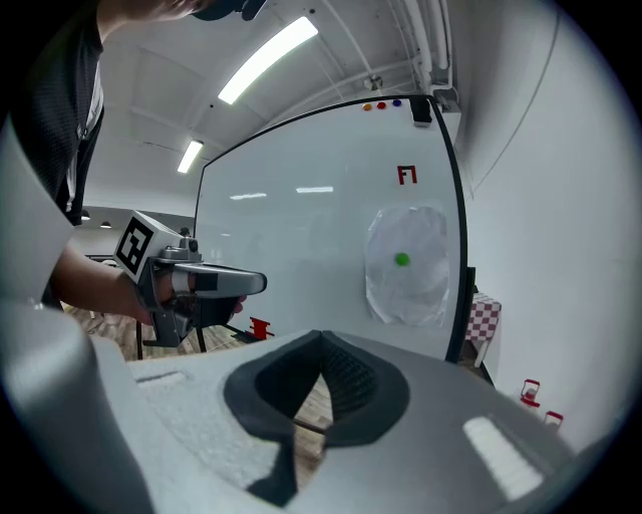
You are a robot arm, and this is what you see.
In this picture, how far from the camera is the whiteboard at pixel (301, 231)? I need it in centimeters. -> approx. 46.4 cm
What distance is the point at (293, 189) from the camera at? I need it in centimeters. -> approx. 47.9 cm
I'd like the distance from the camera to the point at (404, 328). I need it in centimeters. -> approx. 34.8 cm
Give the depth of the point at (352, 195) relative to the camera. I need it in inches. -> approx. 16.0 in
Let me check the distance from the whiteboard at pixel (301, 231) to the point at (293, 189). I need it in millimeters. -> approx. 151 mm
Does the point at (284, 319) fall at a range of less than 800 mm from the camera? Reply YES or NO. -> YES
